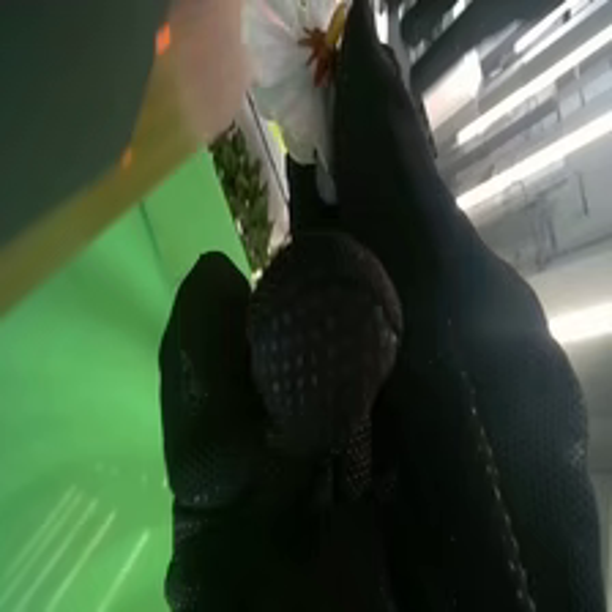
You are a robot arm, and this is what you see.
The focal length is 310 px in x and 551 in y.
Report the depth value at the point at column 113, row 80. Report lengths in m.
Roughly 0.229 meters.

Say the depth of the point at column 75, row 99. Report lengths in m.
Roughly 0.208 meters from the viewpoint.

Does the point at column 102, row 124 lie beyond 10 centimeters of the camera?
Yes.

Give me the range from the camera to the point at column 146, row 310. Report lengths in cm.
Estimated at 106.0 centimeters.

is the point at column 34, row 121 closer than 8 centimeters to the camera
No.

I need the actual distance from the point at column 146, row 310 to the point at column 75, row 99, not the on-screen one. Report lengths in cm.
Roughly 94.7 centimeters in a straight line.

